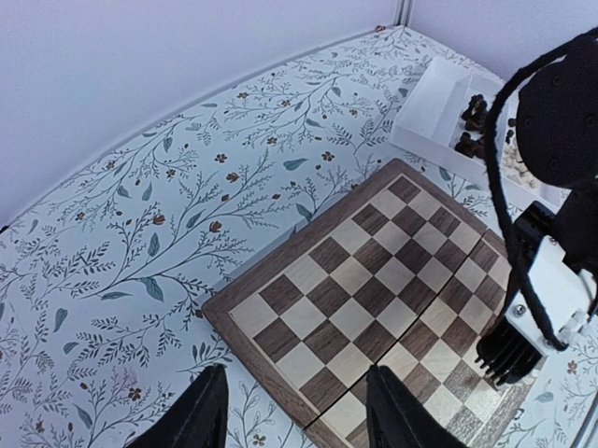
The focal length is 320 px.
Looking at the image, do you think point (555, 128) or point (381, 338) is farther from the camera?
point (381, 338)

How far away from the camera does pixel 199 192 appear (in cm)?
38.1

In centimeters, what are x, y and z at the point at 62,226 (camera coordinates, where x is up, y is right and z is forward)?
(-1.0, -32.0, 35.5)

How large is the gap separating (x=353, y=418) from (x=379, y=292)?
0.117m

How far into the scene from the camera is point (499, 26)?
523 mm

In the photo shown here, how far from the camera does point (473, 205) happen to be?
0.369 meters

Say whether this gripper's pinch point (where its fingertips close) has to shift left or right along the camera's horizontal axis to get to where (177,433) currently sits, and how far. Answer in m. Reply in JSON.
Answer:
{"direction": "left", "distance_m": 0.026}

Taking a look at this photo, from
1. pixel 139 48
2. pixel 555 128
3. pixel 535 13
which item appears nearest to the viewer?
pixel 555 128

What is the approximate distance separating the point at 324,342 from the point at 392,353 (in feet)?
0.200

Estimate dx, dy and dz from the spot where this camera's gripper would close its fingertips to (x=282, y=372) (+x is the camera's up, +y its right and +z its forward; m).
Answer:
(-0.077, -0.012, 0.152)

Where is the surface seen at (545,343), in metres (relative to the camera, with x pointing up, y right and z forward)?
(-0.064, 0.128, 0.121)

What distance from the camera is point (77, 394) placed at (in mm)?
243

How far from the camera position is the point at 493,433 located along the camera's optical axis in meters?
0.203

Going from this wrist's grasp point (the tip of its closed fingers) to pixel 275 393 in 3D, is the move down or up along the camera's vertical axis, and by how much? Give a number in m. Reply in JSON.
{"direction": "down", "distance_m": 0.092}

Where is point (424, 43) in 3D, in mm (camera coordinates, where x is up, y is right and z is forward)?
(410, 299, 624)

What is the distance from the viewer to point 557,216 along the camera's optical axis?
17.0 centimetres

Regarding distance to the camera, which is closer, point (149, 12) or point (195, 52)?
point (149, 12)

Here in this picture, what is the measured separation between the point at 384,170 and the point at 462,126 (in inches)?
8.09

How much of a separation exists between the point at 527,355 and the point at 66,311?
0.422m

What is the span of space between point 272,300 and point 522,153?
0.755 ft

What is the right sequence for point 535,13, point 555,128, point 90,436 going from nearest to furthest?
point 555,128
point 90,436
point 535,13

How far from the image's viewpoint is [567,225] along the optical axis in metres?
0.155

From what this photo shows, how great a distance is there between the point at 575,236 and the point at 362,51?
0.560 metres

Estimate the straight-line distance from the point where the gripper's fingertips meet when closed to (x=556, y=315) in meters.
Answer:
0.144

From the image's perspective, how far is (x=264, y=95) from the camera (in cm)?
49.0

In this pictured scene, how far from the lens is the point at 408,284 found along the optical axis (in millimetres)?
287

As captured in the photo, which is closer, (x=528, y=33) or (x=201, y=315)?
(x=201, y=315)
